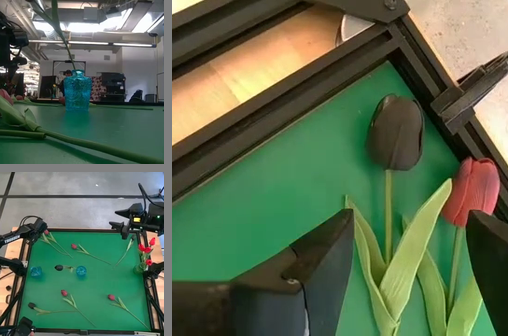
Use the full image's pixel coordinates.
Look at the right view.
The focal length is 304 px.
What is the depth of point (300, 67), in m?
0.19
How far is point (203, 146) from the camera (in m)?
0.16
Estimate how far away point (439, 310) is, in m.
0.19
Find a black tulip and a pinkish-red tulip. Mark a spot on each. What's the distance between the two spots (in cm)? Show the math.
Black tulip: pixel (395, 132), depth ≈ 18.0 cm
Pinkish-red tulip: pixel (473, 187), depth ≈ 18.8 cm
Offset in the image plane ≈ 5.9 cm
Depth offset = 18.8 - 18.0 = 0.8 cm
Straight-line distance = sqrt(offset in the image plane^2 + depth offset^2) = sqrt(5.9^2 + 0.8^2) = 6.0 cm
